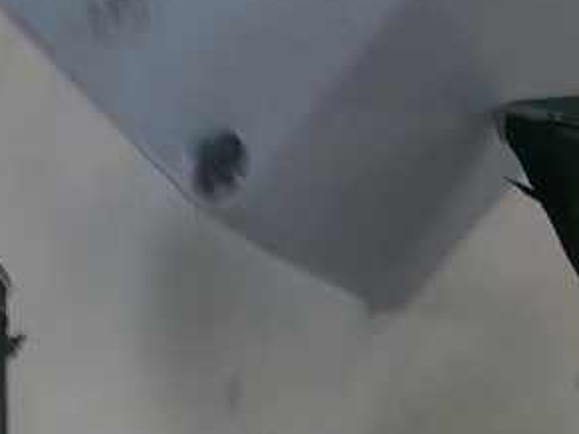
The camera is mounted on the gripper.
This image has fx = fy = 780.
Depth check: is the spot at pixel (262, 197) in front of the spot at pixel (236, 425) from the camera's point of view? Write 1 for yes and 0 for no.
1
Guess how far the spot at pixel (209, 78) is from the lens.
3.5 inches
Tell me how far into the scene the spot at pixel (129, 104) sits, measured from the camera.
3.4 inches
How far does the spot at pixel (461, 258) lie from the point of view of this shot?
4.7 inches
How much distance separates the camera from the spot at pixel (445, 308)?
4.6 inches
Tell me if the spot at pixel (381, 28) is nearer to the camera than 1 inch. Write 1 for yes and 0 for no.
0
